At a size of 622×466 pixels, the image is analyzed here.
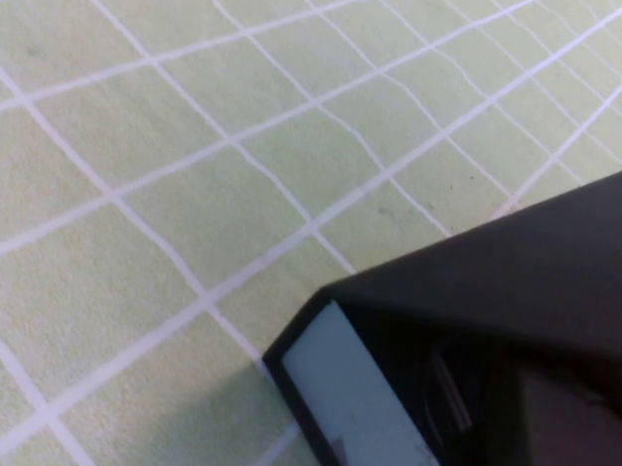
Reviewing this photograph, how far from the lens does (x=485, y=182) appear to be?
9.77 inches

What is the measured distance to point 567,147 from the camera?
29.6 centimetres

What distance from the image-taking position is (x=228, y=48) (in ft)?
0.743

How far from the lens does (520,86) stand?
12.21 inches

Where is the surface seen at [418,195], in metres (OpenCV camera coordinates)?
(0.040, -0.014, 0.225)

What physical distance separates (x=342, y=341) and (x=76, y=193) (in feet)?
0.274

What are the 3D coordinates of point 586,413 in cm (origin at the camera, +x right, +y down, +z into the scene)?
(3.7, 2.4, 8.2)

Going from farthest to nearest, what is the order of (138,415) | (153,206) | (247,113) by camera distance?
(247,113), (153,206), (138,415)

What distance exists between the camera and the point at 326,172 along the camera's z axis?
209mm

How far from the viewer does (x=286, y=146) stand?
0.208 m

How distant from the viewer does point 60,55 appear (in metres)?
0.189

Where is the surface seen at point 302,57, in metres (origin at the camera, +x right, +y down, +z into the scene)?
(-0.003, -0.071, 0.244)

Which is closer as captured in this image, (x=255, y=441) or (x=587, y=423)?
(x=587, y=423)

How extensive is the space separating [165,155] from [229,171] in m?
0.020

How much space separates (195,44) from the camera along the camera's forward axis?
220 millimetres

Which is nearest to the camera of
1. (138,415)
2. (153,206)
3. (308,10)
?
(138,415)

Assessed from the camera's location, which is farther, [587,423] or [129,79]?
[129,79]

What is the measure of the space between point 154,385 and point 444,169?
148 millimetres

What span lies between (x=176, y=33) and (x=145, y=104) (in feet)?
0.135

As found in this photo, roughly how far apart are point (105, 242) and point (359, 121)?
115 millimetres

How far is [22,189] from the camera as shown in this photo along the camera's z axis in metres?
0.156

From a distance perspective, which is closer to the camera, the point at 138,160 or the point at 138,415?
the point at 138,415

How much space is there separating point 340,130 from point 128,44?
80mm
